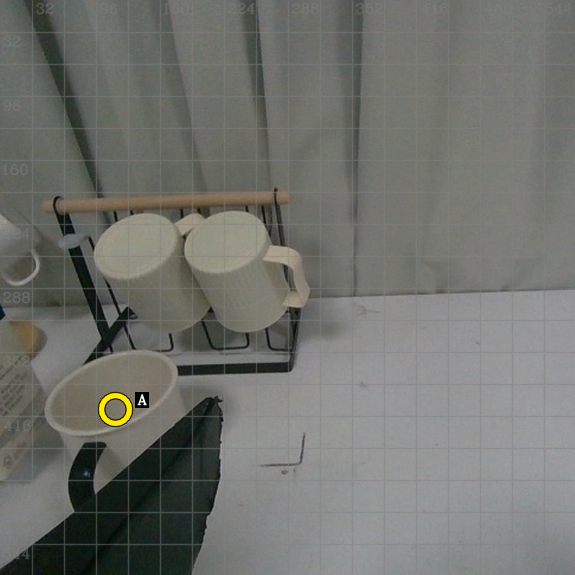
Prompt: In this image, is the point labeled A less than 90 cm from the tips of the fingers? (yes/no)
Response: yes

